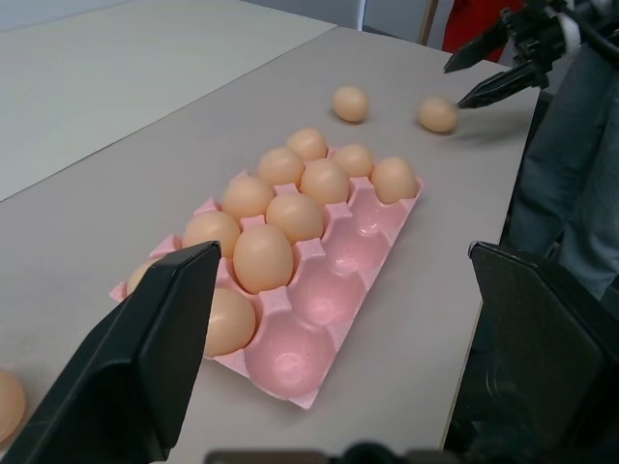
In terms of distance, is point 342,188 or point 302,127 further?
point 302,127

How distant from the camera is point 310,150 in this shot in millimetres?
332

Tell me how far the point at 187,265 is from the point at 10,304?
23.6cm

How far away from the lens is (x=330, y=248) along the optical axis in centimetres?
27.4

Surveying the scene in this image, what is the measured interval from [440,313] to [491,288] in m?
0.18

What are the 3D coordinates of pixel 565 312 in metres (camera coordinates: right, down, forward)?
(0.045, 0.014, 0.067)

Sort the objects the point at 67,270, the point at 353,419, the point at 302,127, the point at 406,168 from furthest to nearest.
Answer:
the point at 302,127 > the point at 406,168 > the point at 67,270 > the point at 353,419

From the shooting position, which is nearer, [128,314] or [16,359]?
[128,314]

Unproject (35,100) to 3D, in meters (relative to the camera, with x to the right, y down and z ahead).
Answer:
(-0.318, -0.155, 0.435)

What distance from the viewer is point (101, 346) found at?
6.1 centimetres

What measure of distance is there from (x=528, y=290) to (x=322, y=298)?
182 millimetres

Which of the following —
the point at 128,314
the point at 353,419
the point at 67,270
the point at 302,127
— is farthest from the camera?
the point at 302,127

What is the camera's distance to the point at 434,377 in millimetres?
227

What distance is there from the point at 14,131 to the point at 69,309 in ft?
0.84

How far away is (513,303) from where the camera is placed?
0.271 ft

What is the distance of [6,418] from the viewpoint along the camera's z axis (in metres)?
0.18

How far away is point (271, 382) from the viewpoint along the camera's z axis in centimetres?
21.1

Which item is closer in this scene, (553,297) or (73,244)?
(553,297)

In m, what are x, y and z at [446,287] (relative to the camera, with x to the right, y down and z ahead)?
(0.100, 0.040, 0.279)

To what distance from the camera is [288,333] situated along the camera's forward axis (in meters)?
0.23

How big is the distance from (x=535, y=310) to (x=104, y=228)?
30.1 centimetres

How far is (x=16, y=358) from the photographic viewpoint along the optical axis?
0.710 ft

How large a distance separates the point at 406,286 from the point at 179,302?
0.23m
